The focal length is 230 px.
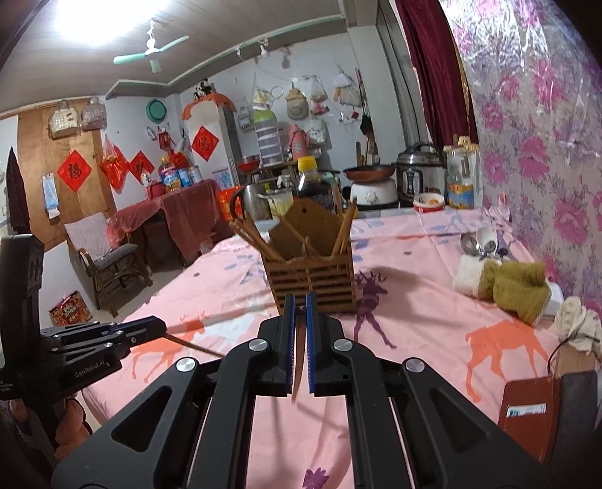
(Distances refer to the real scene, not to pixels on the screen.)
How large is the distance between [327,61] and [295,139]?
1.08m

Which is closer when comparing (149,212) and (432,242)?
(432,242)

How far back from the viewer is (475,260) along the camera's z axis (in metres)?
0.33

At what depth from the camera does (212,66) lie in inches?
81.88

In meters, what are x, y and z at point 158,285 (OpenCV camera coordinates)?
(-1.345, 0.423, 1.865)

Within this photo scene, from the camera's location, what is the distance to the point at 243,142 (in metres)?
2.64

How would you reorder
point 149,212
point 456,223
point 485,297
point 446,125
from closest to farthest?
point 485,297, point 456,223, point 446,125, point 149,212

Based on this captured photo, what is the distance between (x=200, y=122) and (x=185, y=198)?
1166 millimetres

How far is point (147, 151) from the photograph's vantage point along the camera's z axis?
2.34 metres

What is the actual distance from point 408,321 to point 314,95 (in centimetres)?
259.2

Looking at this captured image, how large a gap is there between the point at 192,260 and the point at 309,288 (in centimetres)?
198.6

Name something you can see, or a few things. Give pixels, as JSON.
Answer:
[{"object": "stick", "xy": [195, 347]}, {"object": "wooden chopstick", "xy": [298, 361]}]

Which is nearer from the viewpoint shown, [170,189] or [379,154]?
[170,189]

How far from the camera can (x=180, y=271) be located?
2.08m

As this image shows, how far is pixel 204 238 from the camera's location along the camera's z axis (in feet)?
6.89

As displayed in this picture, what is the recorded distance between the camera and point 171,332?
0.40m

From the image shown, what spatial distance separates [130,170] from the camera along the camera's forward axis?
2120 mm

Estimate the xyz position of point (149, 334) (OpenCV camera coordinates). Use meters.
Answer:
(-0.129, 0.080, 0.154)
